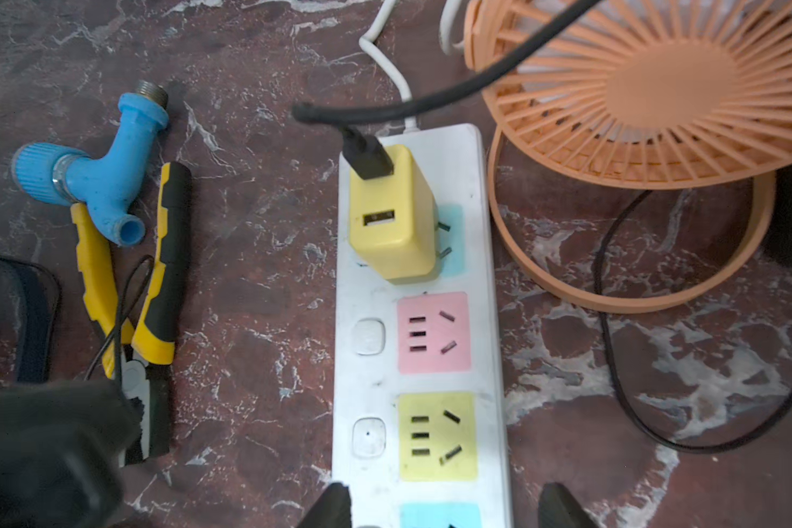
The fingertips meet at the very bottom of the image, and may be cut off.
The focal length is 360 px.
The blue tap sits 31.4cm from the gripper's fingertips.
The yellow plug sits 8.2cm from the gripper's fingertips.
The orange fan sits 14.4cm from the gripper's fingertips.
